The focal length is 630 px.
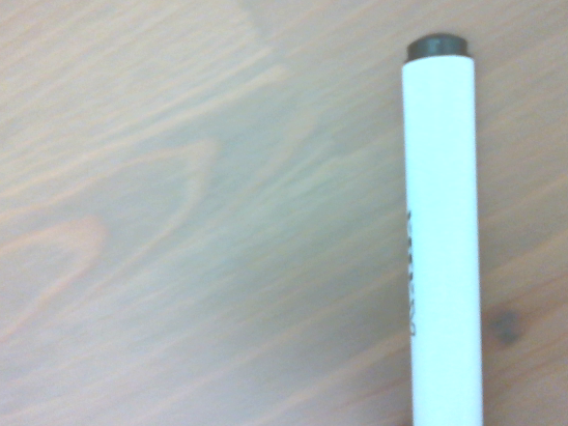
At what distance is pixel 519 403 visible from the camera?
0.14 m

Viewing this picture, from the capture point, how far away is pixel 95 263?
0.16m

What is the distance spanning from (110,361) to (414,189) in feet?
0.28

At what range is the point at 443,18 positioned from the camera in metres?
0.14

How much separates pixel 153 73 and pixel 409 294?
0.262ft

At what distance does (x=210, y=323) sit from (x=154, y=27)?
7.3 cm

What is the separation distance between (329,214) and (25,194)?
75 mm

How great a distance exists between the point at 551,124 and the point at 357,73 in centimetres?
4.5

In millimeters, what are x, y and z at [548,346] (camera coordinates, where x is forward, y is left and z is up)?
(141, -59, -30)

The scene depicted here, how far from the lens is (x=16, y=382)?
16.1 centimetres

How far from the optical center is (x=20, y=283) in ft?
0.52

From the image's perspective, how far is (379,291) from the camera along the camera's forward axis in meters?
0.15

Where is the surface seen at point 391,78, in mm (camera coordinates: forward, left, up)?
(145, -25, 31)

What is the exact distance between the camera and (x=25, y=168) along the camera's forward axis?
0.518 ft

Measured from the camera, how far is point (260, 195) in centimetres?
15.0

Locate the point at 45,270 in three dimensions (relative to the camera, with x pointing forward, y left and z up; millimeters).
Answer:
(158, 59, -14)

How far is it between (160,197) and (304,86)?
1.73 inches

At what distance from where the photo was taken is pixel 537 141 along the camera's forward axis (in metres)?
0.14
